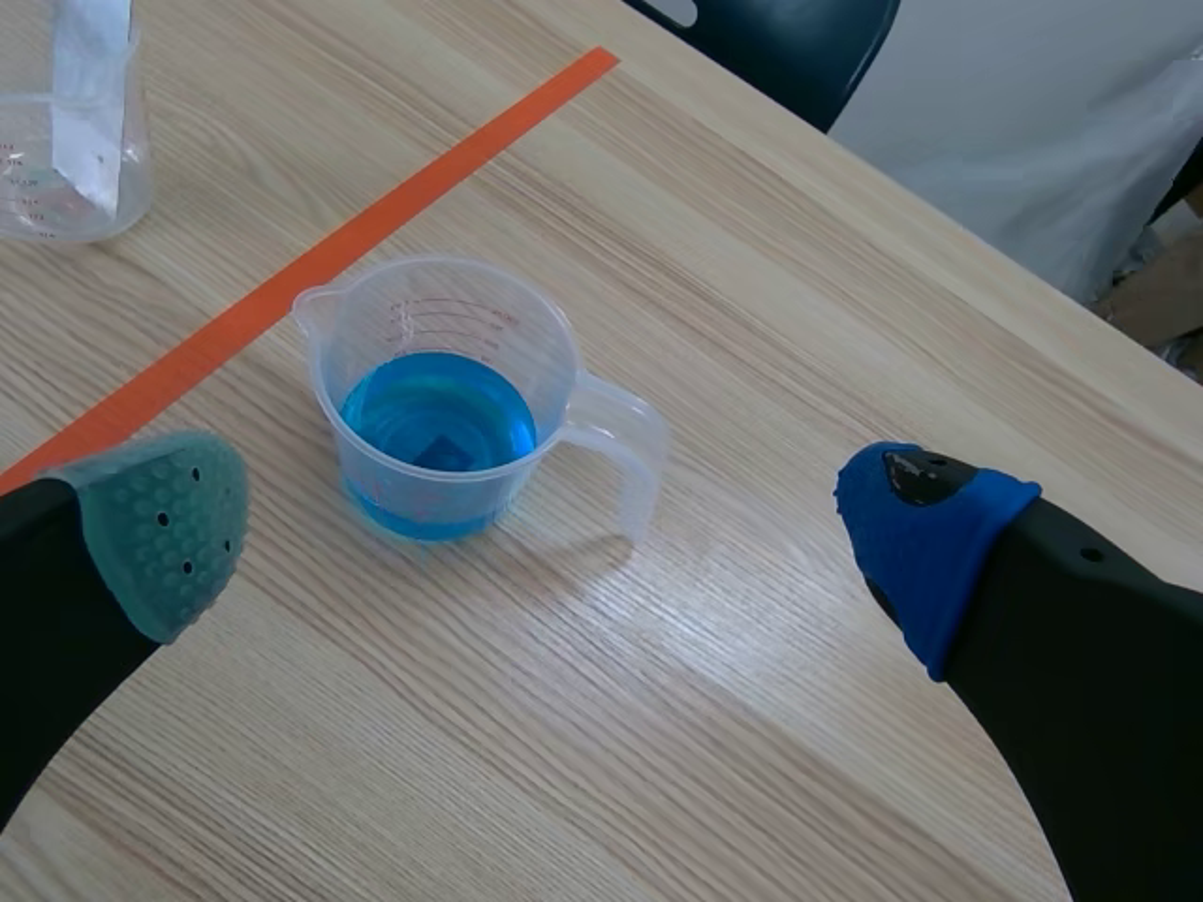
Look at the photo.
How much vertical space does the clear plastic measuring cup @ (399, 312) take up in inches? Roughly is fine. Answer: About 3 inches
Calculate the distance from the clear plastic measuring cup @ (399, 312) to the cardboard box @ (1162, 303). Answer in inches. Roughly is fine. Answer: About 65 inches
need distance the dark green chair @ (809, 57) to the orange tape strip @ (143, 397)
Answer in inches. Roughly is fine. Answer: About 22 inches
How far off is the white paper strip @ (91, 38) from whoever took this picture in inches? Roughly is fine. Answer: About 12 inches
